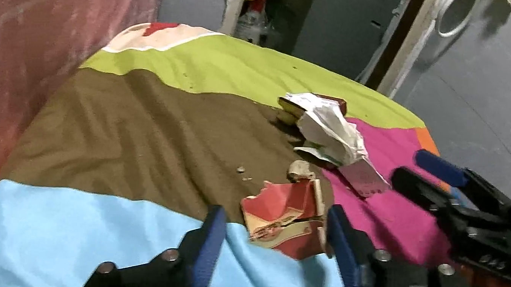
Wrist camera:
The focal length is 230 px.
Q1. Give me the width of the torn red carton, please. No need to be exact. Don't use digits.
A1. Four centimetres.

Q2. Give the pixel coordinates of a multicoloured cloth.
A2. (x=103, y=138)

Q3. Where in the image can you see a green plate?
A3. Not found.

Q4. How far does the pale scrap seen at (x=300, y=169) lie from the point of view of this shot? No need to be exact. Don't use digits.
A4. Seventeen centimetres.

